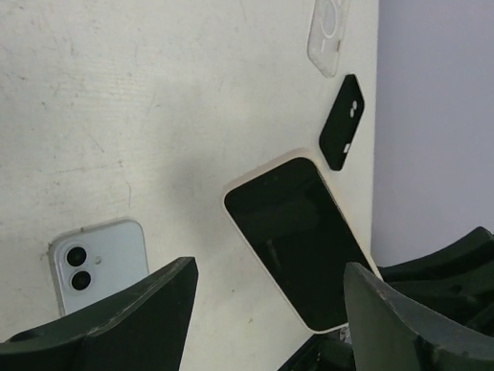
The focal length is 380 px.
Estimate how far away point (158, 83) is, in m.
0.304
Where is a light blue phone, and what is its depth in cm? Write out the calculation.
Position in the image: (100, 265)
Opposite edges: (53, 277), (145, 254)
Apparent size = sqrt((145 - 53)^2 + (277 - 254)^2) = 95 px
Physical size: about 7.0 cm
Distance from the camera = focal length * physical size / apparent size = 380 * 7.0 / 95 = 28.0 cm
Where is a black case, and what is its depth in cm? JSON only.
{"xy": [342, 122], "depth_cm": 58.8}
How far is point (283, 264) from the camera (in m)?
0.281
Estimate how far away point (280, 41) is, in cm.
43.6
